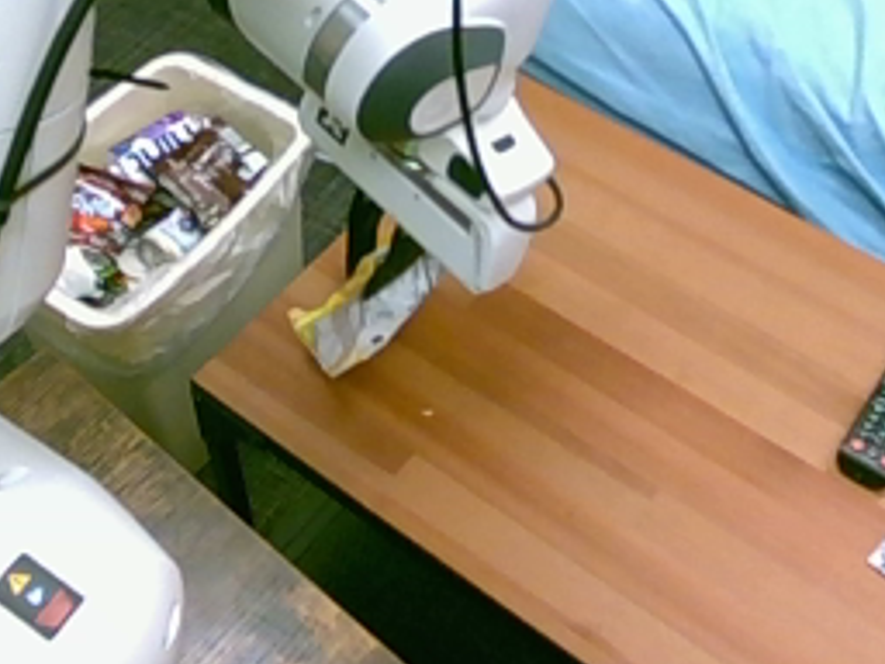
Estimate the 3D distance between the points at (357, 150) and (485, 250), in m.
0.129
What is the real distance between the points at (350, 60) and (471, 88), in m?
0.080
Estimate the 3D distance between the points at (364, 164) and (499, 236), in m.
0.128
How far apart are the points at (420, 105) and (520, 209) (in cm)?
15.7
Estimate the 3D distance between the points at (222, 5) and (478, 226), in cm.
22.7
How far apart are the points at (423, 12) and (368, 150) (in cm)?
21.2
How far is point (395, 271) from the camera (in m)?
0.997
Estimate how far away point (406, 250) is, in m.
0.980
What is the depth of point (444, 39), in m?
0.768
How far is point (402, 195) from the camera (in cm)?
95.2
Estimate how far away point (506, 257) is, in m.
0.913
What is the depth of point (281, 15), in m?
0.792
